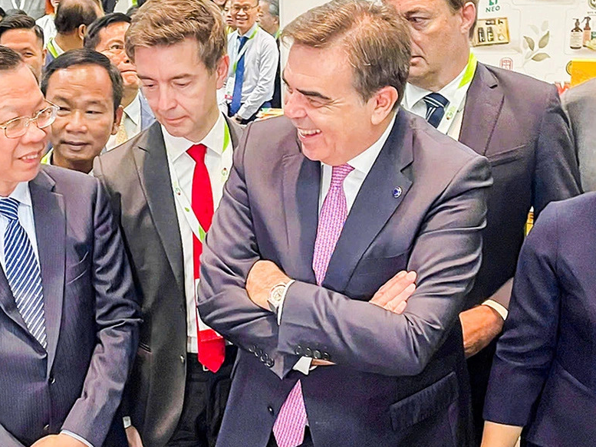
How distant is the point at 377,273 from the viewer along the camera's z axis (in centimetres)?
183

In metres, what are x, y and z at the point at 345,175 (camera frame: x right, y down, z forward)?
(0.11, -0.11, 1.92)

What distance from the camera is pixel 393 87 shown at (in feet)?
6.15

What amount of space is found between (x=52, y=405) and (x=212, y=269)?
0.53 m

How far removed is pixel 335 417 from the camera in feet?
6.00

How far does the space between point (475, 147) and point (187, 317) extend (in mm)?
915

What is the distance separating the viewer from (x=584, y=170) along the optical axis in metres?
2.48

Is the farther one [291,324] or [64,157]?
[64,157]

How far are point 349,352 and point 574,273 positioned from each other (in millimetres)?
569

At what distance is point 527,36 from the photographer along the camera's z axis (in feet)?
16.2

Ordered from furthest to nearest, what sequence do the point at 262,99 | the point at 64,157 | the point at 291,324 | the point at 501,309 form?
1. the point at 262,99
2. the point at 64,157
3. the point at 501,309
4. the point at 291,324

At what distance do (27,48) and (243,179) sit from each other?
329cm

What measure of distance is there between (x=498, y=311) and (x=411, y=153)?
626 millimetres

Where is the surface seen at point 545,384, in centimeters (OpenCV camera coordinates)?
(60, 39, 202)

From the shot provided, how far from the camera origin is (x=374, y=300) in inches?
70.9

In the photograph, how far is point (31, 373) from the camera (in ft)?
6.48

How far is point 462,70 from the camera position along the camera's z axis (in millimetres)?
2433

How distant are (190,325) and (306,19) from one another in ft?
2.93

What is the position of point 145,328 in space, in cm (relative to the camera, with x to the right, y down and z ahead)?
(-41, 28, 223)

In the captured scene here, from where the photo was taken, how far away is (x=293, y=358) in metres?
1.80

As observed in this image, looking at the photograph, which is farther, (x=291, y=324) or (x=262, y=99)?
(x=262, y=99)

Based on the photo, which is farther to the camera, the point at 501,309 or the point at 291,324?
the point at 501,309

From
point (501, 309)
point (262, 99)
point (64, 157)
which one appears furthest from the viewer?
point (262, 99)
